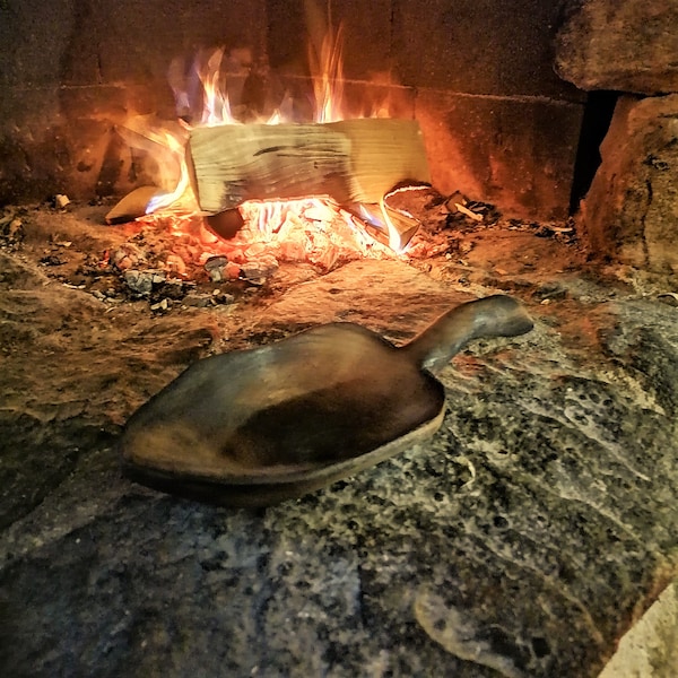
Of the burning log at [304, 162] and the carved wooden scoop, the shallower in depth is the carved wooden scoop.
